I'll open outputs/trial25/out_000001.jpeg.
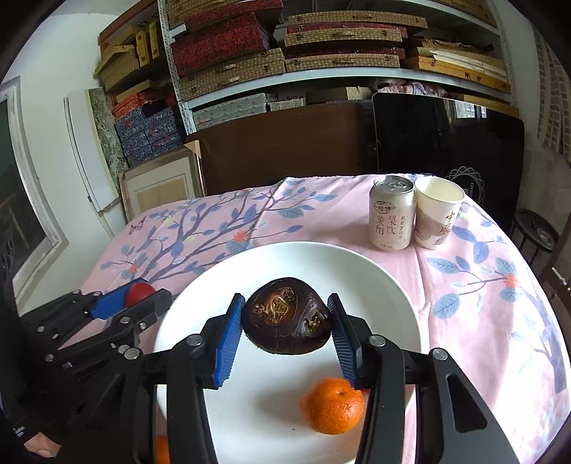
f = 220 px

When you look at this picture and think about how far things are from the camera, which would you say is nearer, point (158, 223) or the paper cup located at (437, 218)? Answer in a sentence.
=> For point (158, 223) versus the paper cup located at (437, 218), closer to the camera is the paper cup located at (437, 218).
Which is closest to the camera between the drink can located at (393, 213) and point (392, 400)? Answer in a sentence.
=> Checking the drink can located at (393, 213) against point (392, 400), the one with less depth is point (392, 400).
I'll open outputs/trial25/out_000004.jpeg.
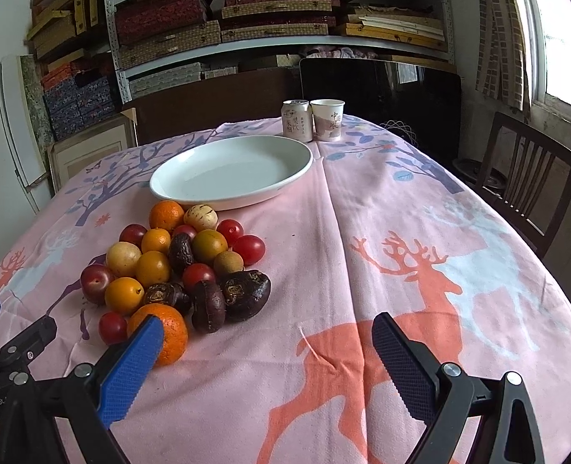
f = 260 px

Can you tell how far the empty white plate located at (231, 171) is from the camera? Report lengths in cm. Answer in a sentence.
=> The camera sees the empty white plate located at (231, 171) at a depth of 42.6 cm.
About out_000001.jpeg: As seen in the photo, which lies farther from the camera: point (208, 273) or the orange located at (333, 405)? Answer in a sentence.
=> As for point (208, 273) and the orange located at (333, 405), the farther away is point (208, 273).
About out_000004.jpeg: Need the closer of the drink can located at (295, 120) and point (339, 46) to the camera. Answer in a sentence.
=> Depth-wise, of the drink can located at (295, 120) and point (339, 46), the nearer is the drink can located at (295, 120).
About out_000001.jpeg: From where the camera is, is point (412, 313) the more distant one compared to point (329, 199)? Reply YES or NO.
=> NO
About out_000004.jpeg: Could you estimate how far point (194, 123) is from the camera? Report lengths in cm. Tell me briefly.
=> Looking through the camera, point (194, 123) is about 117.5 cm away.
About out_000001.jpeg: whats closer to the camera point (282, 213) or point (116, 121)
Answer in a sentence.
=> Point (282, 213) and point (116, 121) differ in depth, and the closer of them is point (282, 213).
